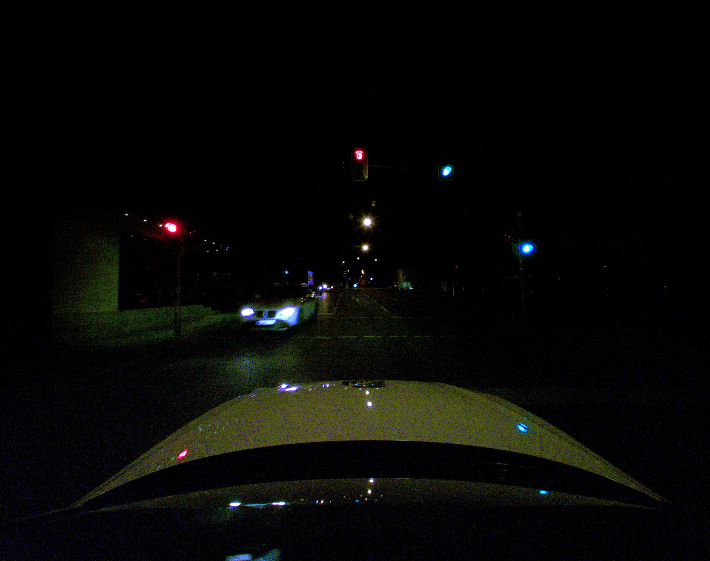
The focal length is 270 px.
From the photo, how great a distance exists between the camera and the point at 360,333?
7.85 meters

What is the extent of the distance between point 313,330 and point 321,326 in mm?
797

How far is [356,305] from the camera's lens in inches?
671

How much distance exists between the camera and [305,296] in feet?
31.3

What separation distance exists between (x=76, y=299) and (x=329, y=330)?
6.18 meters

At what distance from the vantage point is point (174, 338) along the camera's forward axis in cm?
709

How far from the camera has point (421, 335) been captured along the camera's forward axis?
24.6 feet

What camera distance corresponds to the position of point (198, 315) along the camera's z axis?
10858mm

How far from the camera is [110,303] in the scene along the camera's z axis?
280 inches

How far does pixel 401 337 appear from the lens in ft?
23.4

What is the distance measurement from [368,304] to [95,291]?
1322cm

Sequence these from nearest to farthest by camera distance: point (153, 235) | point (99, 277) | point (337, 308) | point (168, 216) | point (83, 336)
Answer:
point (83, 336), point (99, 277), point (153, 235), point (168, 216), point (337, 308)

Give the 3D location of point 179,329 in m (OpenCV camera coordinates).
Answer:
(-5.13, 1.41, 7.54)

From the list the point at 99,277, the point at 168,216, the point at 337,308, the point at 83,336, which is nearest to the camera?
the point at 83,336

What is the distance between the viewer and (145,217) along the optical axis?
6.82 metres

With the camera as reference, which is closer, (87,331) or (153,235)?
(87,331)

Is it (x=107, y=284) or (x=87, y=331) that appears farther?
(x=107, y=284)

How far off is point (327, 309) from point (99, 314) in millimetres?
9491

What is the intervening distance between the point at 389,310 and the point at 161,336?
9.81 metres

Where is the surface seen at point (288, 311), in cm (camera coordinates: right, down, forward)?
(-222, 100, 824)

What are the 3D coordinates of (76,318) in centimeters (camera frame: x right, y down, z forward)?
(-670, 91, 627)

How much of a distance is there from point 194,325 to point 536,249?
1278 inches

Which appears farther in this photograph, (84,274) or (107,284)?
(107,284)
